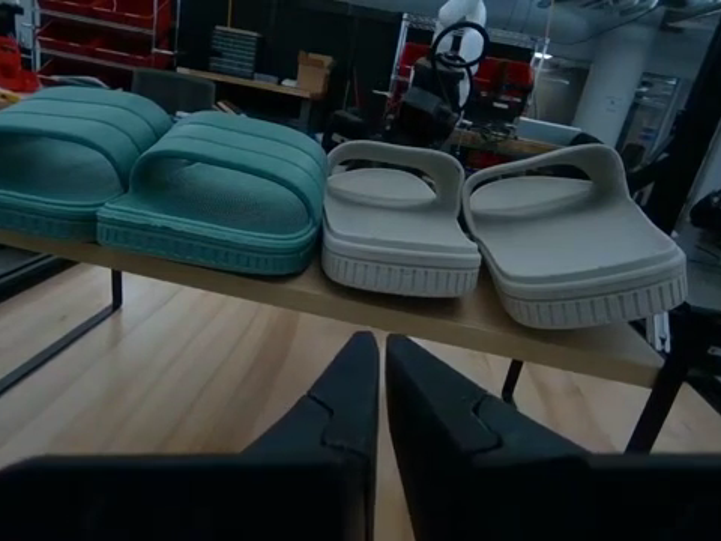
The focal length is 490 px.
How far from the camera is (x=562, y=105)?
14.429 ft

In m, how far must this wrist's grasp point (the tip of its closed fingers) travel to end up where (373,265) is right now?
0.123

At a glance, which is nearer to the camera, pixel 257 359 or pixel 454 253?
pixel 454 253

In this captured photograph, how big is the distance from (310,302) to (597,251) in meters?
0.137

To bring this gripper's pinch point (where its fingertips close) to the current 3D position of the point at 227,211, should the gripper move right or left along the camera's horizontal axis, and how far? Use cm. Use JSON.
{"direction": "left", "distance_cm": 7.3}

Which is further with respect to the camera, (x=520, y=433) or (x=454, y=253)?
(x=454, y=253)

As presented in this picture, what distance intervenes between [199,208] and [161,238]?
35 mm

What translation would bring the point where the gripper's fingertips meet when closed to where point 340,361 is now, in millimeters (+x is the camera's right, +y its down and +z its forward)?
(-8, -4, -20)

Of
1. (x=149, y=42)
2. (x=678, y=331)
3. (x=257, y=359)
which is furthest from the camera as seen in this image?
(x=149, y=42)

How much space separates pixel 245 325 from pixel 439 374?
428mm

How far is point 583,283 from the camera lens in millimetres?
207

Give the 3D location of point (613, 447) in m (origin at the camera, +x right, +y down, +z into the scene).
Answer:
(0.216, 0.152, 0.423)

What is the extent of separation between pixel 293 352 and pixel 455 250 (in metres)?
0.268

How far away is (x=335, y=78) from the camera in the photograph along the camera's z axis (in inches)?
191.85

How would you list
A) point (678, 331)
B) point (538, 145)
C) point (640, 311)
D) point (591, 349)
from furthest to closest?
point (538, 145) > point (678, 331) > point (591, 349) > point (640, 311)

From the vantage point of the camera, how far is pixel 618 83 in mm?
4310

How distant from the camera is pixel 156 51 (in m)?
4.648

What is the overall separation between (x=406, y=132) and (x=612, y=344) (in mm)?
415

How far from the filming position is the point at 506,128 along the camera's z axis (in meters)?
3.046

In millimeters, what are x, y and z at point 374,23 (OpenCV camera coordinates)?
(130, -2375, 4695)

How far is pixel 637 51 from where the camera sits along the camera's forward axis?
13.862 ft

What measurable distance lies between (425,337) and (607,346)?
3.46 inches

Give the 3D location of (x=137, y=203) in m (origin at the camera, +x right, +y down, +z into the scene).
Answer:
(-0.108, -0.032, 0.230)

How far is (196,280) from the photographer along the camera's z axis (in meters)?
0.228

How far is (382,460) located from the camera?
1.144 ft

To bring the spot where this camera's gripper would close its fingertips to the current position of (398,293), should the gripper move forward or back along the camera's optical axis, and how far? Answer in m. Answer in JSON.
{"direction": "forward", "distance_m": 0.122}

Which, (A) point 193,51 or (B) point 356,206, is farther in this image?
(A) point 193,51
